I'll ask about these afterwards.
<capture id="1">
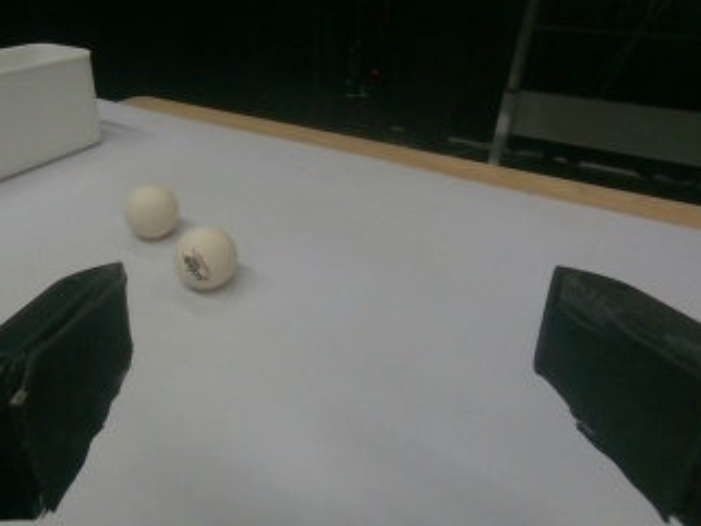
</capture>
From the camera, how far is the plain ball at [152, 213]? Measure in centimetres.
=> 33.8
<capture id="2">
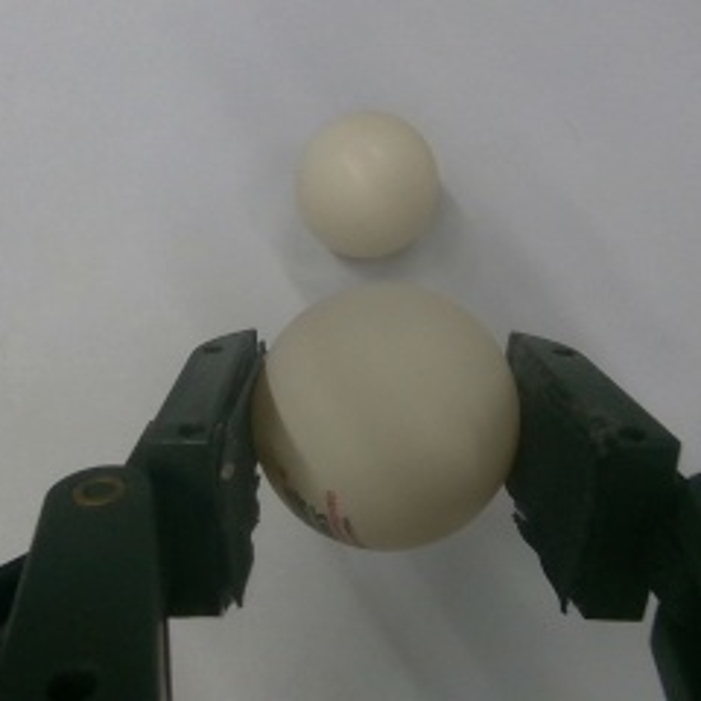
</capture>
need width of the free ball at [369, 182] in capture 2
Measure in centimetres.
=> 3.8
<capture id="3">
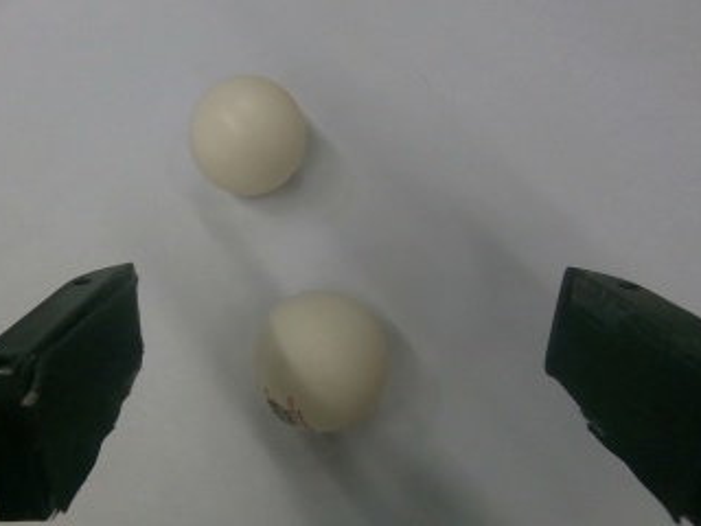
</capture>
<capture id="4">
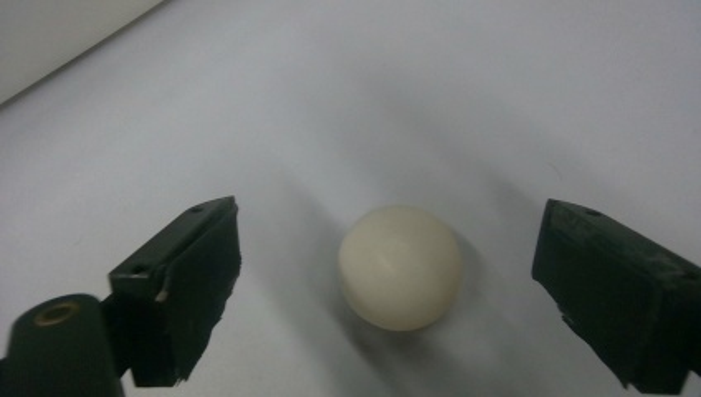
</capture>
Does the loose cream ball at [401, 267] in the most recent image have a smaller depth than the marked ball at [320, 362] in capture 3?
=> Yes.
